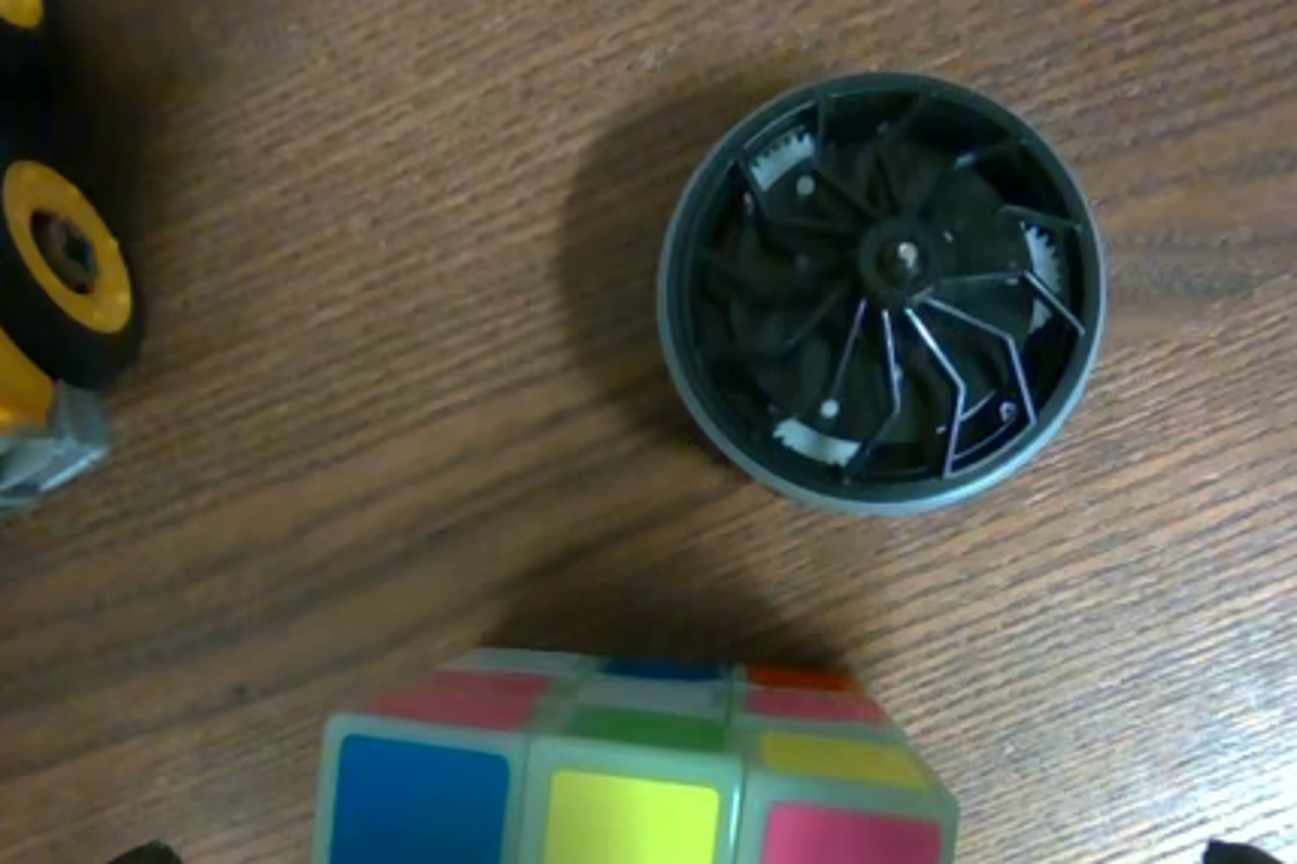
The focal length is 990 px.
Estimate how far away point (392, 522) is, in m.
0.14
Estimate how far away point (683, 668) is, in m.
0.14
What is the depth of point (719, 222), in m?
0.12
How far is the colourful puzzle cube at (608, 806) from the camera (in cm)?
8.4
